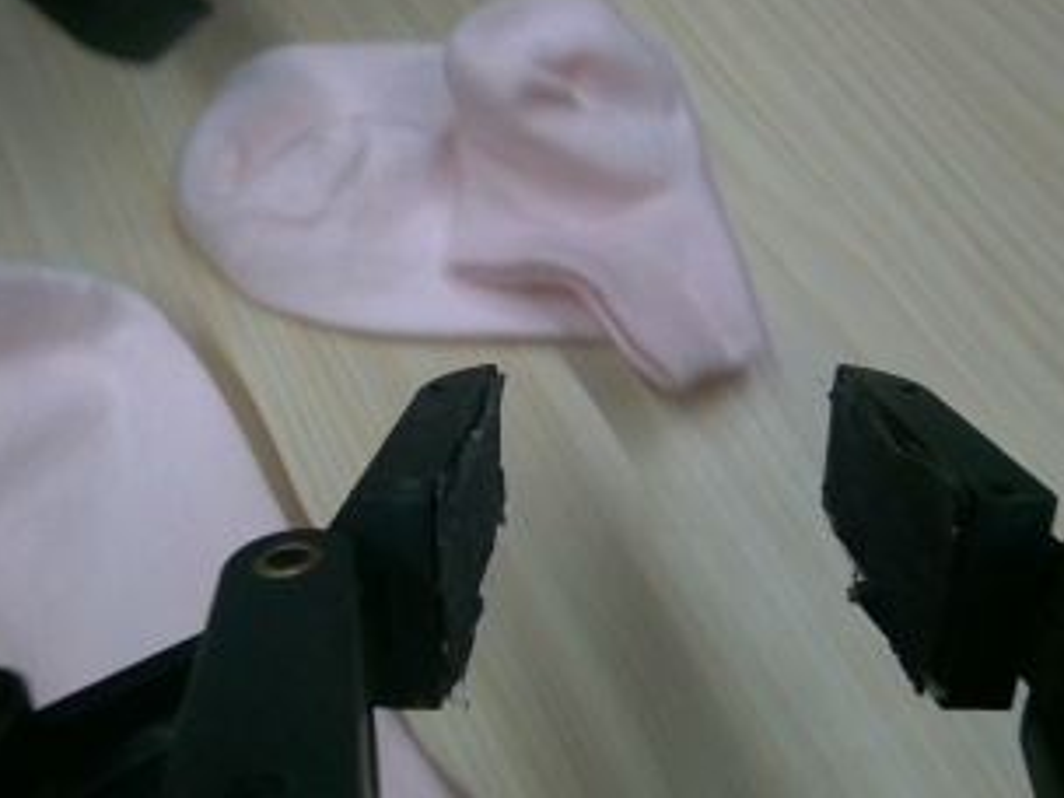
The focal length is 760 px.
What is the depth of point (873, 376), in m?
0.095
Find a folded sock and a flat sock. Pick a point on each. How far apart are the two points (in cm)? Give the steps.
Folded sock: pixel (491, 204), depth ~ 17.7 cm
Flat sock: pixel (19, 446), depth ~ 14.7 cm
Gap across the image ~ 10.3 cm
Depth gap = 17.7 - 14.7 = 3.0 cm
Total distance = sqrt(gap across the image**2 + depth gap**2) = sqrt(10.3**2 + 3.0**2) = 10.7 cm
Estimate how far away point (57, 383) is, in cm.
14.9
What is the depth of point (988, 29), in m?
0.212
